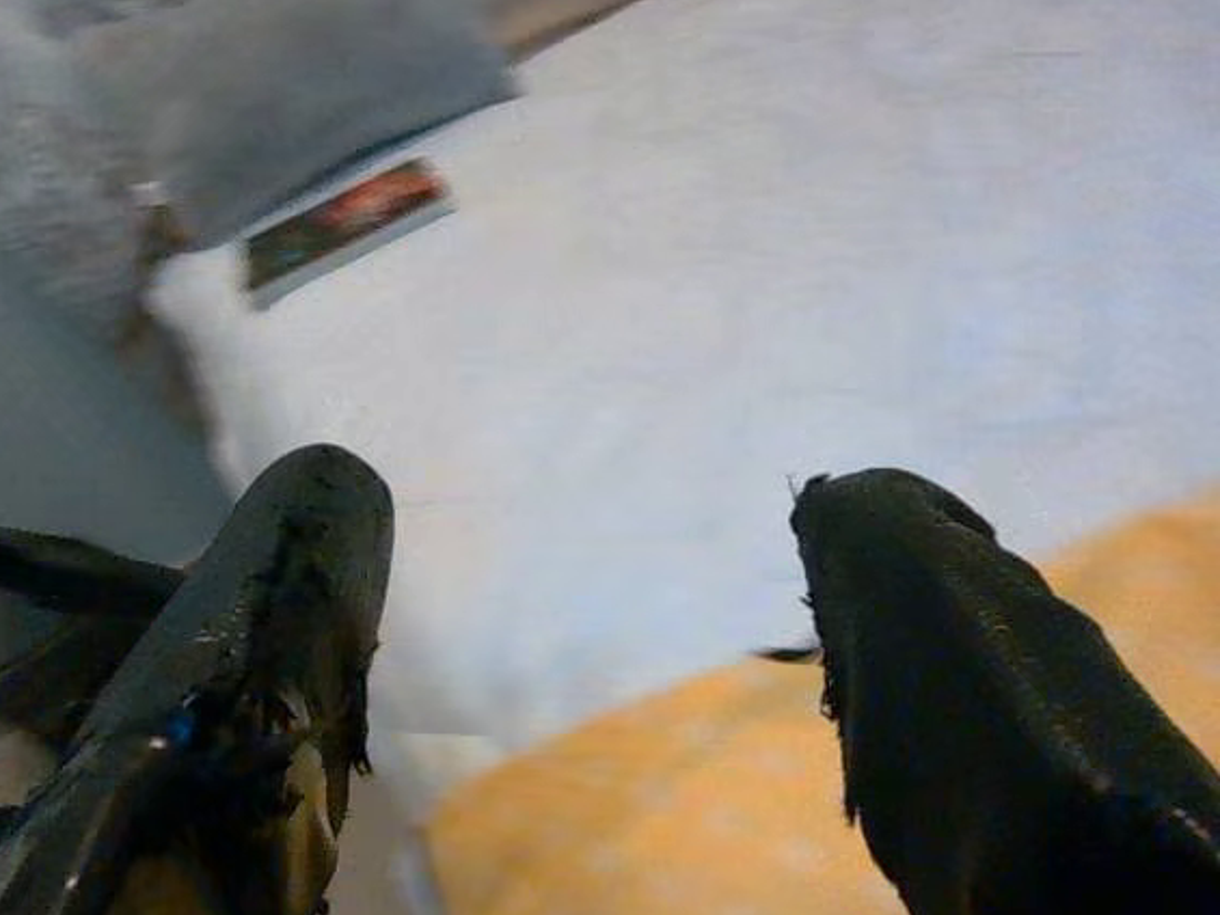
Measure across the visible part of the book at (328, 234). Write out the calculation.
Real size ≈ 20.4 cm
Endpoints: (247, 277), (438, 177)
Apparent size = √((438 - 247)² + (277 - 177)²) = 216 px
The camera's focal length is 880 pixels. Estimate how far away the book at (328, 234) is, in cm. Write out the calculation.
Distance from the camera = focal length × real size / apparent size = 880 × 20.4 / 216 = 83.1 cm
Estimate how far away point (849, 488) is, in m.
0.094
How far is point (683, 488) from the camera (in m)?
0.415
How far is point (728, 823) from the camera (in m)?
0.288
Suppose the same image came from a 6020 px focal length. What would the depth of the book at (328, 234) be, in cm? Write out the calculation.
Distance from the camera = focal length × real size / apparent size = 6020 × 20.4 / 216 = 568.6 cm
